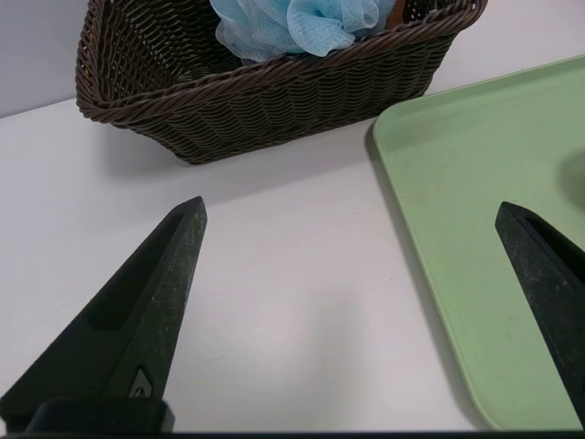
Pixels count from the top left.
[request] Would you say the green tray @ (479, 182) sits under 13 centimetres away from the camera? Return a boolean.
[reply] False
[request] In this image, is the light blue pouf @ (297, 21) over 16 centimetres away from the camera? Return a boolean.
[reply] True
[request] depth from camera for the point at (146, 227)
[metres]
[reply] 0.340 metres.
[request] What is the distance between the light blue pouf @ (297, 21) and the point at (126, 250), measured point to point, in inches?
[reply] 8.7 inches.
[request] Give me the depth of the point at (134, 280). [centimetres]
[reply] 8.6 centimetres.
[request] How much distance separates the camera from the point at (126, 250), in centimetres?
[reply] 33.1 centimetres.
